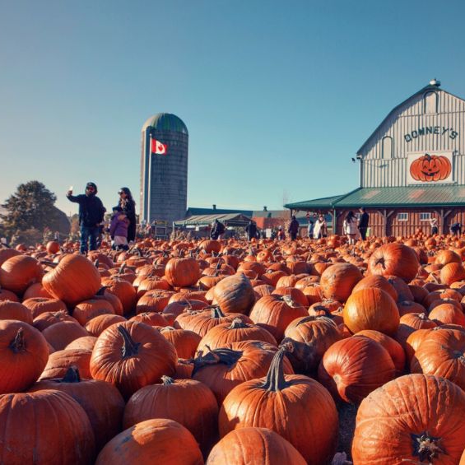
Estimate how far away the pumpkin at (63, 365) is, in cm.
267.6
